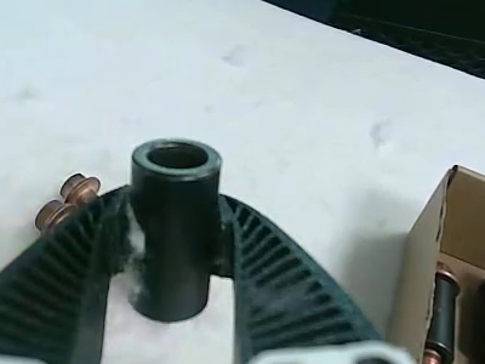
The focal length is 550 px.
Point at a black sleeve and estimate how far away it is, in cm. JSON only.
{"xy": [176, 189], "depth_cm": 12.0}
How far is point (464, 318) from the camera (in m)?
0.250
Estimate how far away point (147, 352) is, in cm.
21.4
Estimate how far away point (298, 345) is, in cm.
8.6
